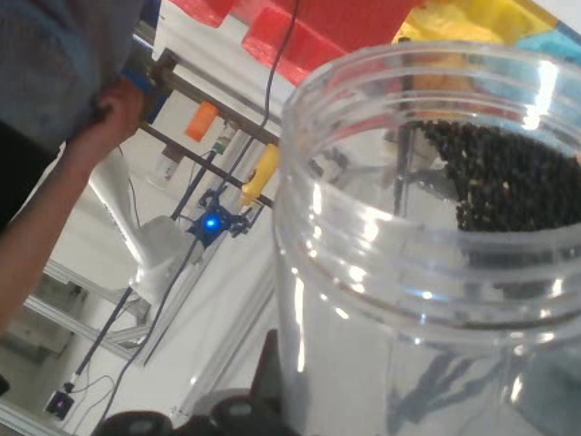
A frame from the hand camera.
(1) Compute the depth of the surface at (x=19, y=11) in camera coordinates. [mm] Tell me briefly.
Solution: The surface at (x=19, y=11) lies at roughly 954 millimetres from the camera.
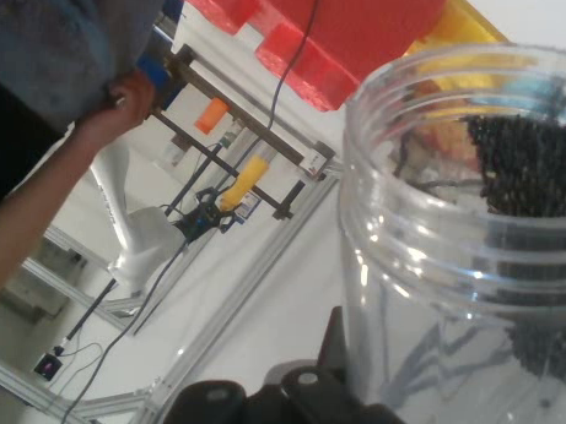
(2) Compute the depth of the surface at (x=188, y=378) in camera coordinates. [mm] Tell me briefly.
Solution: The surface at (x=188, y=378) lies at roughly 2609 millimetres from the camera.
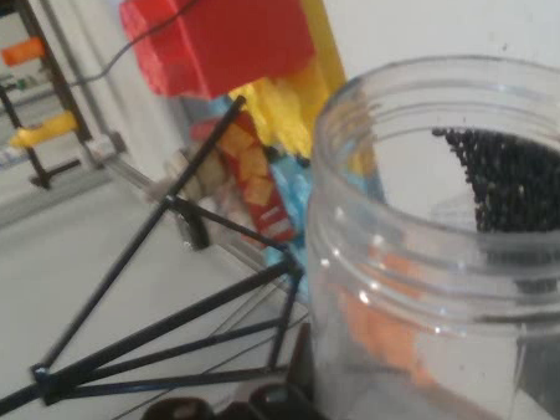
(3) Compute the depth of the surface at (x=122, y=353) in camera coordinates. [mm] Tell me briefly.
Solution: The surface at (x=122, y=353) lies at roughly 1060 millimetres from the camera.
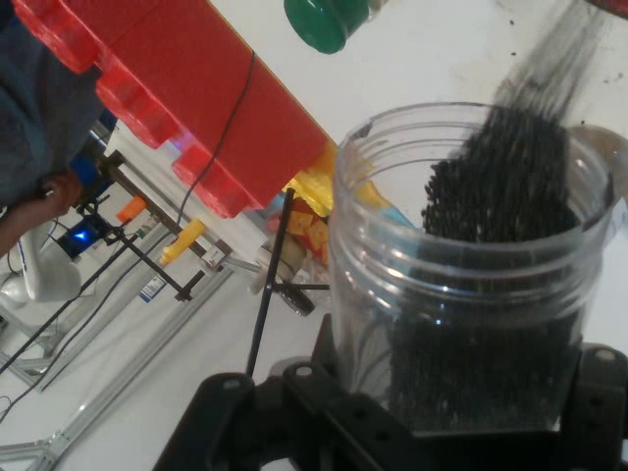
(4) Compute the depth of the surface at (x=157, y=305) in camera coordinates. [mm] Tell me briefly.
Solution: The surface at (x=157, y=305) lies at roughly 2883 millimetres from the camera.
